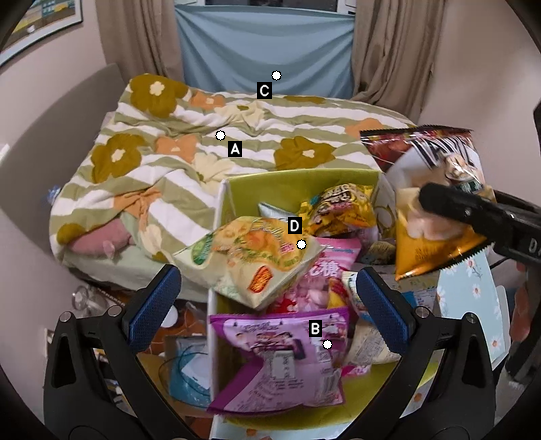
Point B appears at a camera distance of 14.9 centimetres.
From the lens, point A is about 87.9 centimetres away.
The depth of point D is 17.6 centimetres.
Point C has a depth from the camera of 122.6 centimetres.
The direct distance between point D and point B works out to 9.5 centimetres.
